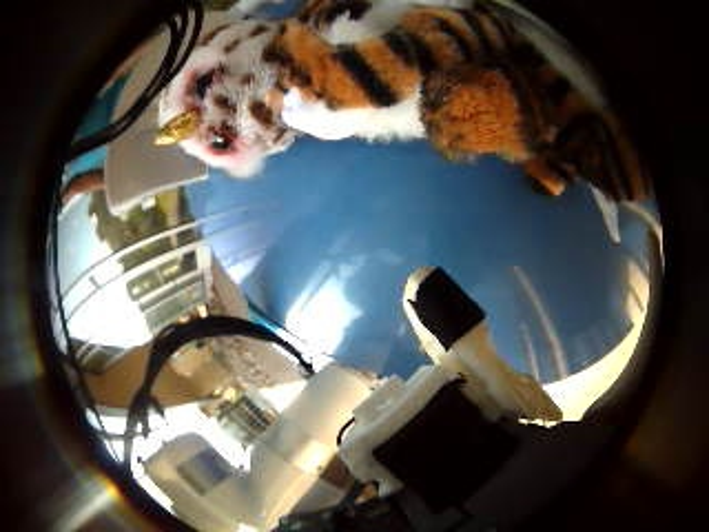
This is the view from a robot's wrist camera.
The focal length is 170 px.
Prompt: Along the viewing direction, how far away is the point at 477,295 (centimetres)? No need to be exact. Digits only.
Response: 8

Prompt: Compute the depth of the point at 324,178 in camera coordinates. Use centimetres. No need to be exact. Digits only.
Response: 10

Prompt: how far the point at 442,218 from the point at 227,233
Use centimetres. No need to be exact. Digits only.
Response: 25

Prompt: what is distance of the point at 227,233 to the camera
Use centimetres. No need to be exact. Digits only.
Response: 20

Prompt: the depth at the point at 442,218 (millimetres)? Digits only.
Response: 73

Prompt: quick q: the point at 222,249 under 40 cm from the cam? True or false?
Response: true

